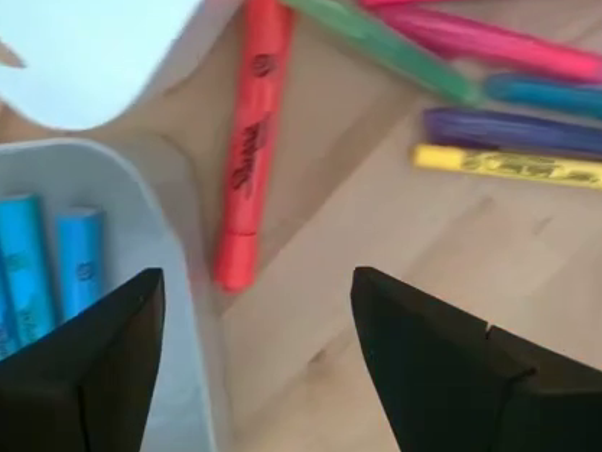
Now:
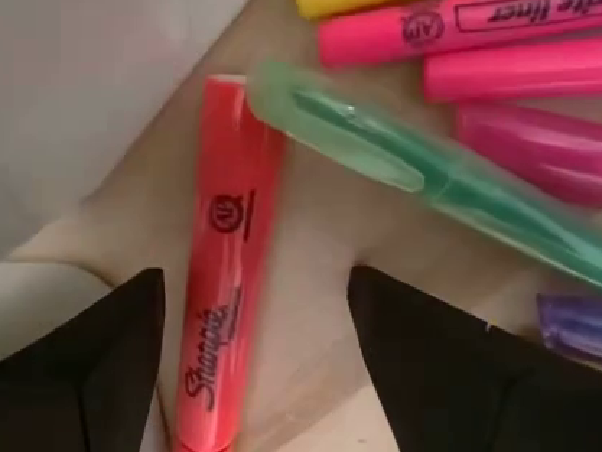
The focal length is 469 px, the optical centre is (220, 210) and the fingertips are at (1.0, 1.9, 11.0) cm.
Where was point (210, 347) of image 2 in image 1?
[249, 152]
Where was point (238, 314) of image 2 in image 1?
[267, 130]
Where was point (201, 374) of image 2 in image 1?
[243, 172]
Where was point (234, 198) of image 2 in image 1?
[266, 55]
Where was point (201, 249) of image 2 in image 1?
[245, 88]
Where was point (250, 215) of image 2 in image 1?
[274, 67]
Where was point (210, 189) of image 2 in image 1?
[253, 53]
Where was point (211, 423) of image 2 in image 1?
[248, 209]
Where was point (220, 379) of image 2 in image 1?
[255, 174]
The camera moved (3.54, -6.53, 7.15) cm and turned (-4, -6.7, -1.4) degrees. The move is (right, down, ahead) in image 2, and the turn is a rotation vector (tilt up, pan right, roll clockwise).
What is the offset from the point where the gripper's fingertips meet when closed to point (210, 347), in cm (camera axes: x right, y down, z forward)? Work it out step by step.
Match in image 1: (249, 152)
Lens distortion: small
Without the rotation = (249, 152) rotated by (4, 6.7, 1.4) degrees = (307, 119)
Disparity in y = 119 − 347 = -228 px
Pixels from centre = 119 − 210 = -91 px
Depth = (focal length × move down − pixels from centre × move ahead) / disparity = (469 × (-6.53) − (-91) × 7.15) / (-228) = (-3062.57 − (-650.65)) / (-228) = -2411.92 / (-228) = 10.6 cm
Right of the camera = (x − centre x) × depth / focal length = (210 − 220) × 10.6 / 469 = -0.2 cm
Down from the camera = (y − centre y) × depth / focal length = (347 − 210) × 10.6 / 469 = 3.1 cm
Offset = (right, down, depth) − fingertips = (-0.2, 3.1, 10.6) − (1.0, 1.9, 11.0) = (-1.2, 1.2, -0.4) cm
Is that point where the fingertips would close? yes
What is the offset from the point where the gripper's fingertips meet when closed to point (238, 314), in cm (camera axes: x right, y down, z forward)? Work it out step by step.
Match in image 1: (267, 130)
Lens distortion: small
Without the rotation = (267, 130) rotated by (4, 6.7, 1.4) degrees = (327, 96)
Disparity in y = 96 − 314 = -218 px
Pixels from centre = 96 − 210 = -114 px
Depth = (focal length × move down − pixels from centre × move ahead) / disparity = (469 × (-6.53) − (-114) × 7.15) / (-218) = (-3062.57 − (-815.1)) / (-218) = -2247.47 / (-218) = 10.3 cm
Right of the camera = (x − centre x) × depth / focal length = (238 − 220) × 10.3 / 469 = 0.4 cm
Down from the camera = (y − centre y) × depth / focal length = (314 − 210) × 10.3 / 469 = 2.3 cm
Offset = (right, down, depth) − fingertips = (0.4, 2.3, 10.3) − (1.0, 1.9, 11.0) = (-0.6, 0.4, -0.7) cm
Is that point where the fingertips would close? yes
